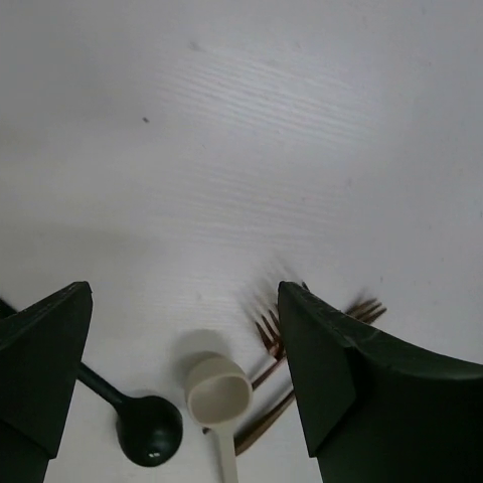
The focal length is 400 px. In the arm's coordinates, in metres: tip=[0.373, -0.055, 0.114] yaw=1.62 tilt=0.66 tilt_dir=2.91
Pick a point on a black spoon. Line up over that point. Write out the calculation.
Black spoon: at (145, 434)
Where the gripper would land: (153, 232)
Offset right in the image ~ -0.013 m
Offset up in the image ~ -0.135 m
Image right, in the arm's axes = (cos(yaw), sin(yaw)) = (cos(1.62), sin(1.62)) = (-0.049, 0.999)
Image up, in the arm's axes = (-sin(yaw), cos(yaw)) = (-0.999, -0.049)
Move = offset right * image right + offset up * image up = -0.013 * (-0.049, 0.999) + (-0.135) * (-0.999, -0.049) = (0.136, -0.006) m
Goal = tip + move = (0.373, -0.055) + (0.136, -0.006) = (0.509, -0.061) m
Distance to move = sqrt(0.136**2 + (-0.006)**2) = 0.136 m
Lined up before the move (within 0.02 m)? 0.136 >= 0.02, so no
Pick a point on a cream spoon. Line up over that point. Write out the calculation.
Cream spoon: at (215, 392)
Where the gripper would land: (153, 232)
Offset right in the image ~ 0.039 m
Offset up in the image ~ -0.118 m
Image right, in the arm's axes = (cos(yaw), sin(yaw)) = (cos(1.62), sin(1.62)) = (-0.049, 0.999)
Image up, in the arm's axes = (-sin(yaw), cos(yaw)) = (-0.999, -0.049)
Move = offset right * image right + offset up * image up = 0.039 * (-0.049, 0.999) + (-0.118) * (-0.999, -0.049) = (0.116, 0.045) m
Goal = tip + move = (0.373, -0.055) + (0.116, 0.045) = (0.489, -0.010) m
Distance to move = sqrt(0.116**2 + 0.045**2) = 0.124 m
Lined up before the move (within 0.02 m)? 0.124 >= 0.02, so no
